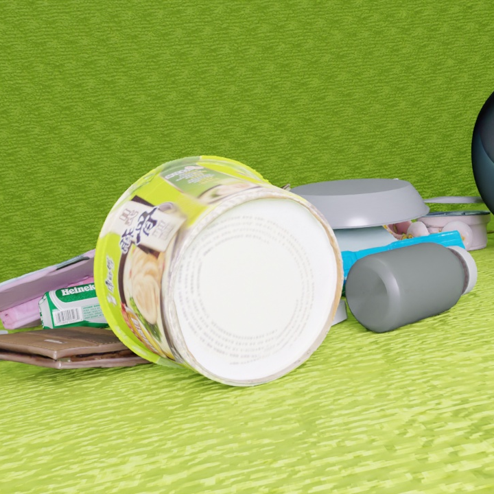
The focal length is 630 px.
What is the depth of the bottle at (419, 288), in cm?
49.9
